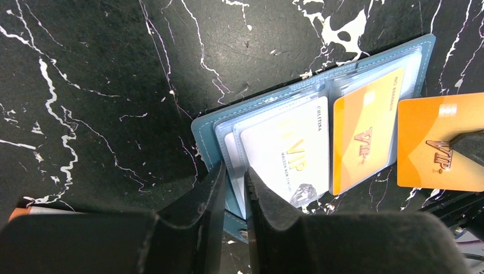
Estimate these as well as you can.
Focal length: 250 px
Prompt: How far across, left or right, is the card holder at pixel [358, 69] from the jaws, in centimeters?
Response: right by 7.4 centimeters

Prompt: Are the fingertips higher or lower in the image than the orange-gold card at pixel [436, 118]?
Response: lower

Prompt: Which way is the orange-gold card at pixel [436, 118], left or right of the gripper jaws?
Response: right

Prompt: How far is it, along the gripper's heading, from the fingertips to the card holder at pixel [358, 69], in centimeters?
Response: 4.3 centimeters

